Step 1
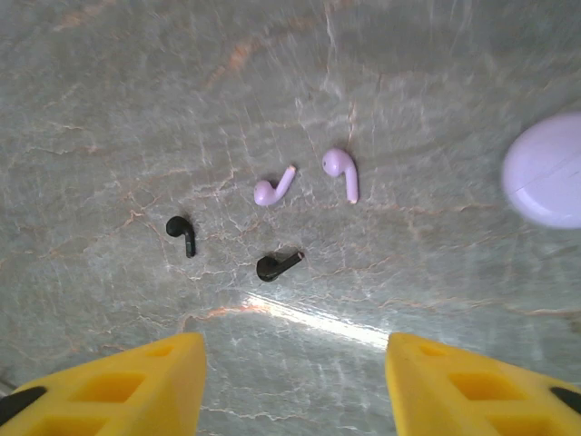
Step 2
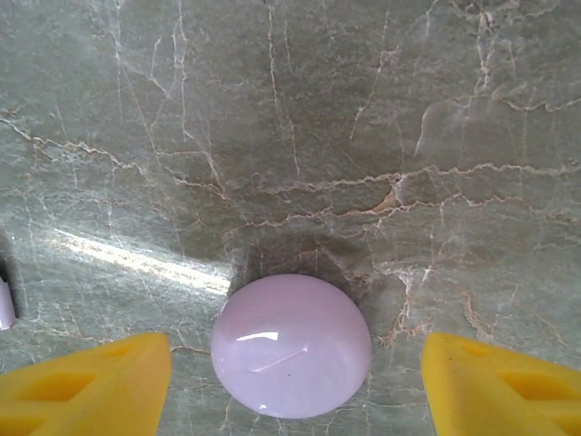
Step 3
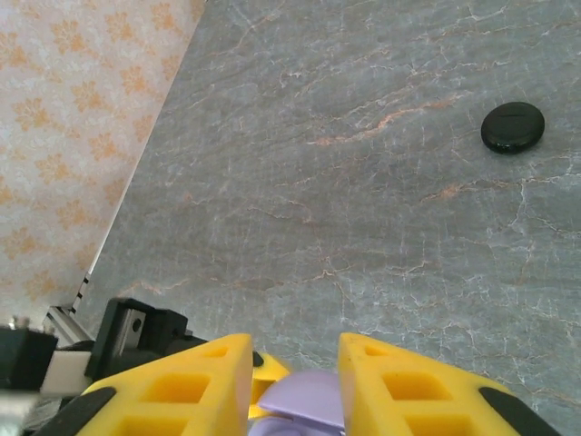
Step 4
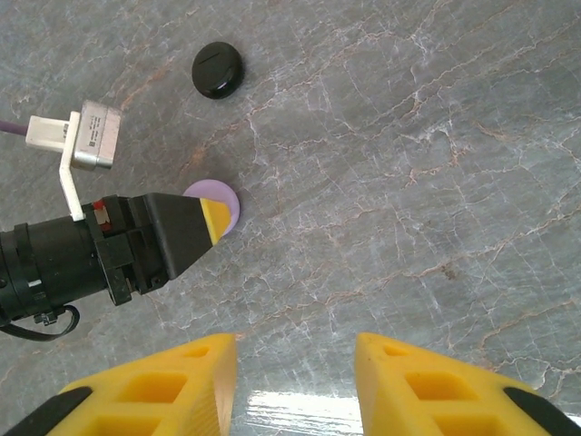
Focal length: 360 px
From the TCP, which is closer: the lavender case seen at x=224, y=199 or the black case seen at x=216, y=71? lavender case
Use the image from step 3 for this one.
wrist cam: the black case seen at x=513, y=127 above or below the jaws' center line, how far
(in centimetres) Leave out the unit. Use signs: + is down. -0.6
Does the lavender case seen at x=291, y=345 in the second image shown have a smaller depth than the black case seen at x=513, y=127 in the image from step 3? Yes.
